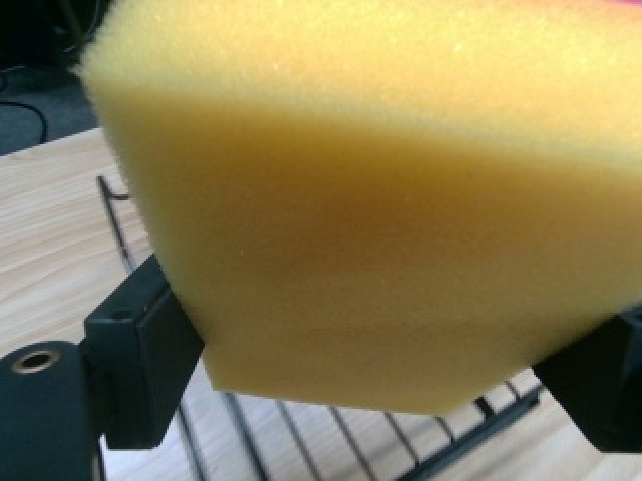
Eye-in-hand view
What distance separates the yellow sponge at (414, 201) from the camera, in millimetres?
41 mm
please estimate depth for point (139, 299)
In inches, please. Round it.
3 in
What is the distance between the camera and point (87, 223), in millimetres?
270 mm
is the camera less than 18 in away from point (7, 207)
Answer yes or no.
Yes
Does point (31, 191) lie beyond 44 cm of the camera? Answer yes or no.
No
